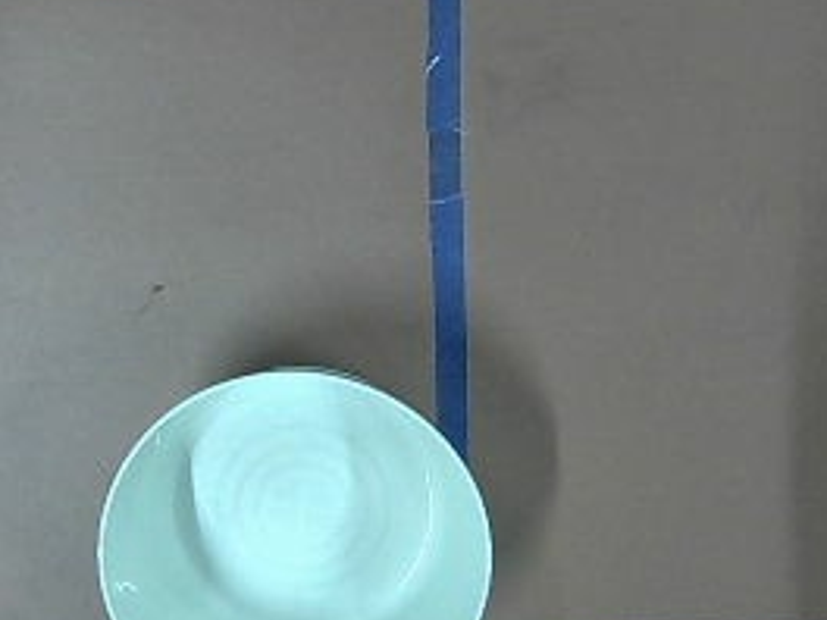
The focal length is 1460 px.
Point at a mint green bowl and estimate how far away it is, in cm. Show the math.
Position in the image: (292, 555)
Edge pixels: (98, 555), (493, 555)
Size in the image = 493 − 98 = 395 px
Actual size ≈ 12.0 cm
Distance = focal length × actual size / size in the image = 1460 × 12.0 / 395 = 44.4 cm
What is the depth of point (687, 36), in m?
0.442
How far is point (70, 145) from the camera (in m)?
0.455
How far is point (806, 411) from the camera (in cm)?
46.9
